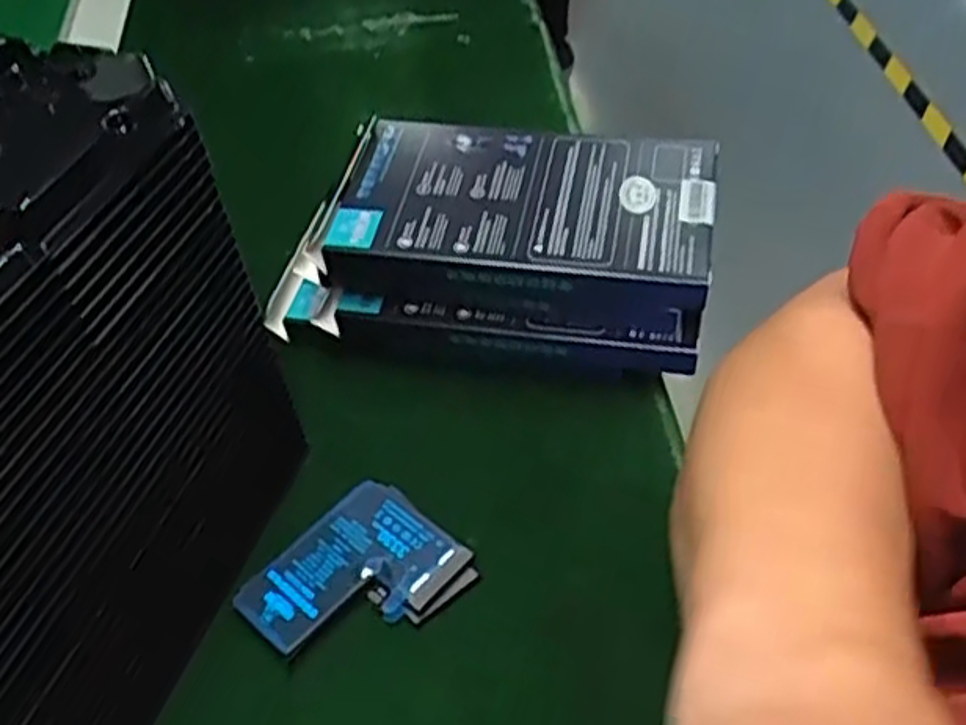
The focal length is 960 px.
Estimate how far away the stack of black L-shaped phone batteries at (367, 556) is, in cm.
37.5
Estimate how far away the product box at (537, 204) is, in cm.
42.9
